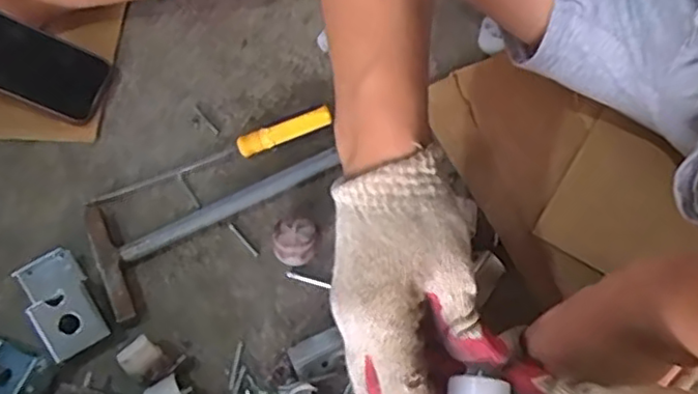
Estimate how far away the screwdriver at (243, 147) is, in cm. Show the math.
Opposite edges: (88, 204), (331, 114)
Real span across the line of sight ~ 22.8 cm
Apparent span = sqrt((331 - 88)**2 + (204 - 114)**2) = 259 px
Focal length ~ 650 px
Depth = focal length * real span / apparent span = 650 * 22.8 / 259 = 57.2 cm
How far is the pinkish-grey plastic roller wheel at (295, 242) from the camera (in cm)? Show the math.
Opposite edges: (295, 218), (295, 266)
Real span across the line of sight ~ 4.0 cm
Apparent span = 266 - 218 = 48 px
Depth = focal length * real span / apparent span = 650 * 4.0 / 48 = 54.2 cm
